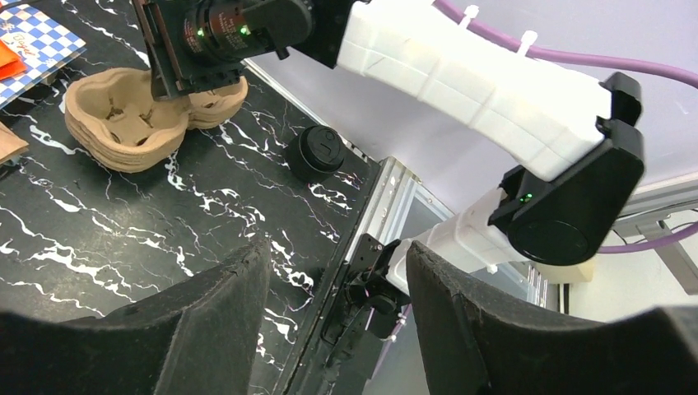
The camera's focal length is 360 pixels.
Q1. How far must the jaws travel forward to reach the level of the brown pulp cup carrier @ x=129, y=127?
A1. 27 cm

